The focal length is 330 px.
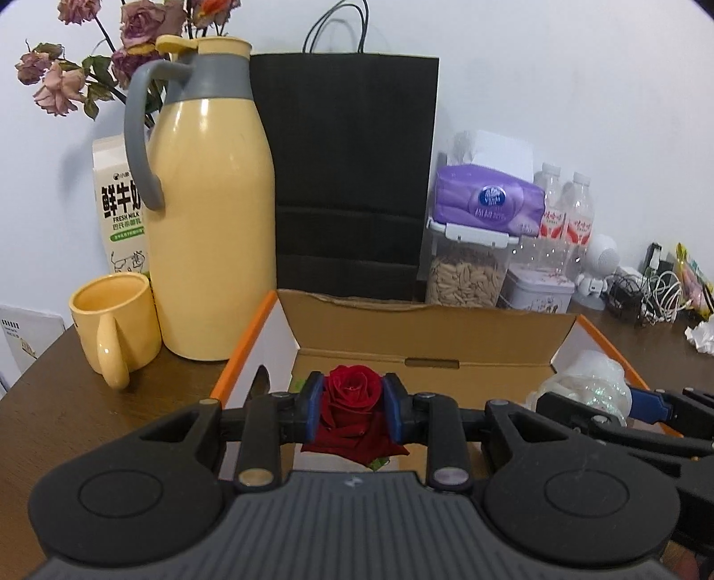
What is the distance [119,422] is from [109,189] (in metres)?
0.271

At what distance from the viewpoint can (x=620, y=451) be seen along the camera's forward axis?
5.4 centimetres

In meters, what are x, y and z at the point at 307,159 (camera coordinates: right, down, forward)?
(-0.058, -0.170, 0.378)

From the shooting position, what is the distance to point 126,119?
0.179m

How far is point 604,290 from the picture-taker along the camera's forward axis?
0.518 meters

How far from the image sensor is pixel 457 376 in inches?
12.84

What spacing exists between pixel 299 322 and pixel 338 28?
1.423 ft

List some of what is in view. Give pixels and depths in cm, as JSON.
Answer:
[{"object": "tall yellow jug", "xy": [209, 223], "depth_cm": 26.2}, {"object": "yellow mug", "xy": [114, 325], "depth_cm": 24.0}, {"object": "black paper bag", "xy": [352, 169], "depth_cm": 38.0}, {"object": "open cardboard box", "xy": [428, 339], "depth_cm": 33.0}, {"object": "milk carton", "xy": [118, 214], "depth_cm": 32.9}]

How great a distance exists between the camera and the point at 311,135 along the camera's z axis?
1.200 ft

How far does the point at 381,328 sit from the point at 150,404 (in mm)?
234

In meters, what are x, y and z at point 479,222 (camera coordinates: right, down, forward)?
(0.149, -0.092, 0.376)

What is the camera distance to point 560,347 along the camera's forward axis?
13.04 inches

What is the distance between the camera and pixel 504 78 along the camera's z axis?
40.5 cm

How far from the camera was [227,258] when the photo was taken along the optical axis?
28.5cm

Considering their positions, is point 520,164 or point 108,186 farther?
point 520,164

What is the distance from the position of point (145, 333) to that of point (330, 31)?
1.575ft

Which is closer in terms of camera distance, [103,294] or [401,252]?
[103,294]

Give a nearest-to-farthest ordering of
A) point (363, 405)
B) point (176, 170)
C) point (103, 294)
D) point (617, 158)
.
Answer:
point (363, 405) < point (176, 170) < point (103, 294) < point (617, 158)
